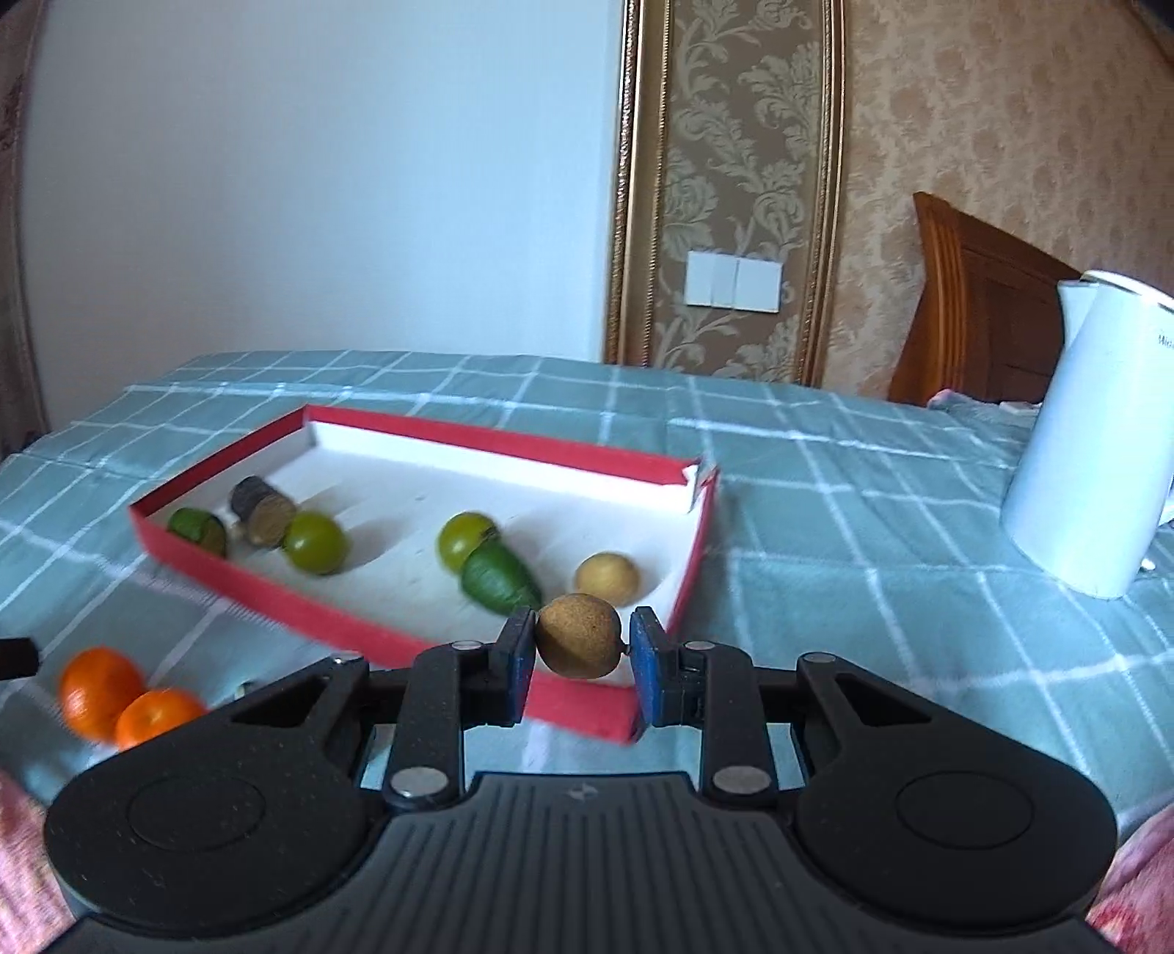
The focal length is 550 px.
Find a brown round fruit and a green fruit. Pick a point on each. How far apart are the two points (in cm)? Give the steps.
Brown round fruit: at (577, 637), depth ≈ 12.7 cm
Green fruit: at (495, 577), depth ≈ 24.1 cm
Gap across the image ≈ 3.8 cm
Depth gap = 24.1 - 12.7 = 11.4 cm
Straight-line distance = √(gap across the image² + depth gap²) = √(3.8² + 11.4²) = 12.0 cm
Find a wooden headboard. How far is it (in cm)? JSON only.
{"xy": [988, 332], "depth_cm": 86.8}
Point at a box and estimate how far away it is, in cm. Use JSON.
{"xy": [389, 475], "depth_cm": 36.5}
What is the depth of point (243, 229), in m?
0.731
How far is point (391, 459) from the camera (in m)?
0.384
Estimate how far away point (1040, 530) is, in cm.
30.4
